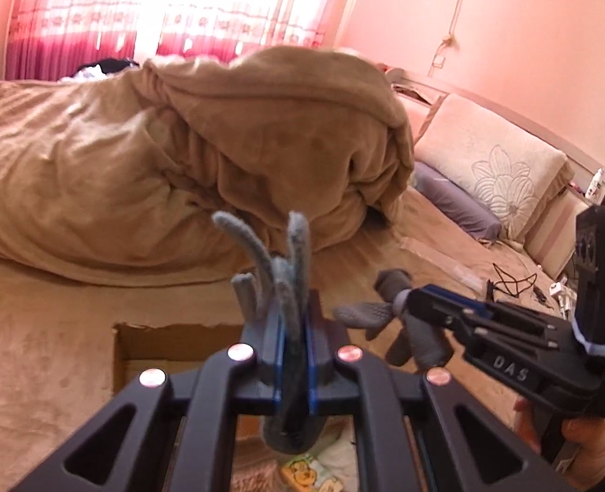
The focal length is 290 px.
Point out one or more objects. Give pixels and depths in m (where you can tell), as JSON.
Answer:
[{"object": "open cardboard box", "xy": [155, 346], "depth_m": 0.268}, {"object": "grey knit glove", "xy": [281, 262]}]

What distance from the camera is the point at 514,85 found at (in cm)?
102.9

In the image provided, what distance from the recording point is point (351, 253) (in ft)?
2.026

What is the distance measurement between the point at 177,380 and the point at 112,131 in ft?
1.286

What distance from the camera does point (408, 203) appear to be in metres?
0.980

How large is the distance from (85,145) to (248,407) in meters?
0.401

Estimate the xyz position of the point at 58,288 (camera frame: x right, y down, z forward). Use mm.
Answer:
(-348, 68, 296)

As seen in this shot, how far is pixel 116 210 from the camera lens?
0.303 metres

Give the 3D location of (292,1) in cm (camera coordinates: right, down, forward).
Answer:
(-6.6, -225.9, 192.4)

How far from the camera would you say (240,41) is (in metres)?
2.004

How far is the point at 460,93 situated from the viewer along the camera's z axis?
1349mm

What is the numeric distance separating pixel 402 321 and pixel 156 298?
1.071 feet

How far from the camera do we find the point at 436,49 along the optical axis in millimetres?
1415

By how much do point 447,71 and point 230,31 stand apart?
180.6 cm

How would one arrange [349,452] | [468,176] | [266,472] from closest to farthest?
[266,472] → [349,452] → [468,176]

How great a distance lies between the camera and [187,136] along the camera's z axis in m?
0.372

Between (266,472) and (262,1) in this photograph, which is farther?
(262,1)

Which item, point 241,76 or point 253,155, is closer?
point 241,76
